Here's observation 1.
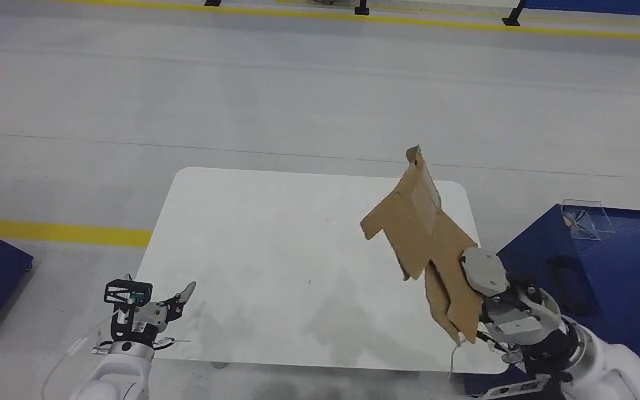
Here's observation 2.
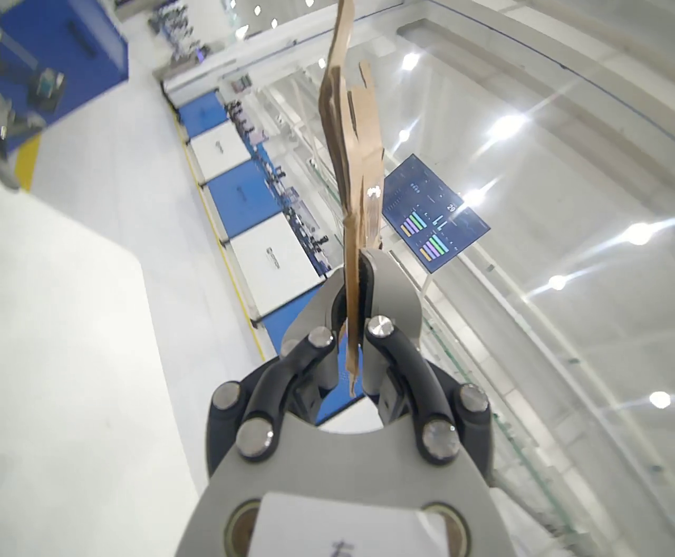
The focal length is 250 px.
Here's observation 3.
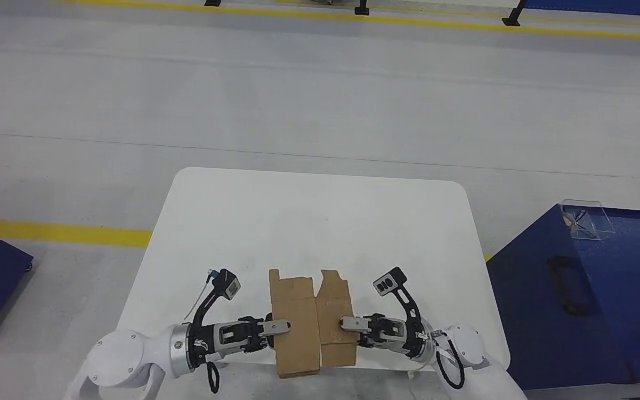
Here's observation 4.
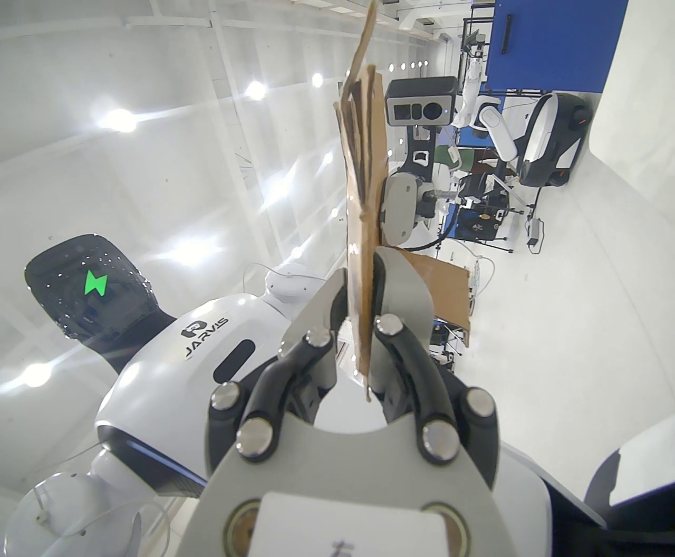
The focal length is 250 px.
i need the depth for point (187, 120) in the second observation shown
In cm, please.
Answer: 483 centimeters
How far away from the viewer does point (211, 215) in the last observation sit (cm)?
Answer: 386 centimeters
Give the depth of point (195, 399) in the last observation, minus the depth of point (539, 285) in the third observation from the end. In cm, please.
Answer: -365 centimeters
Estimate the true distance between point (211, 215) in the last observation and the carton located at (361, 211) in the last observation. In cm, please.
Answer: 437 centimeters
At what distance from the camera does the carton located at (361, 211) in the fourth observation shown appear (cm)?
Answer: 11 centimeters
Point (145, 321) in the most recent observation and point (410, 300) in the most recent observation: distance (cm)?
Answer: 54 centimeters
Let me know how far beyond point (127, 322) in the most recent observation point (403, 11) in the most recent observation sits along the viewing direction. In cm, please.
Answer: 460 centimeters
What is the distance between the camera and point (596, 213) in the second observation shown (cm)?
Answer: 327 centimeters
